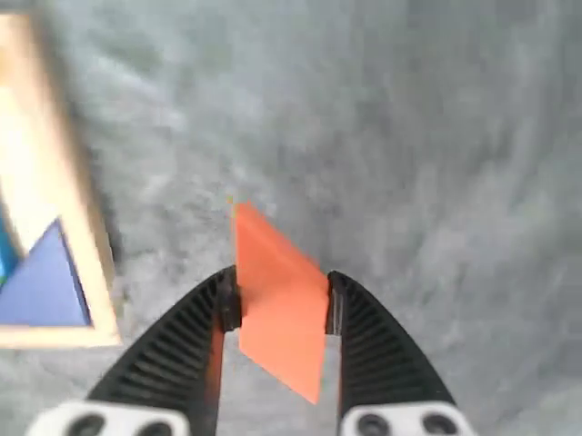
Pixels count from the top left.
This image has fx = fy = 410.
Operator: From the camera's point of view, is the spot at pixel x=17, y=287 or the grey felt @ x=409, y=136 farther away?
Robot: spot at pixel x=17, y=287
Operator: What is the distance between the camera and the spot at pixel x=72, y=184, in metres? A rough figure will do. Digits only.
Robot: 0.14
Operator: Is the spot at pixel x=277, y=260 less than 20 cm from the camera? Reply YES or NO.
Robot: YES.
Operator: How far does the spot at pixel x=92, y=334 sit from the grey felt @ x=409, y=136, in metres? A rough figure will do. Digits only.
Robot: 0.15
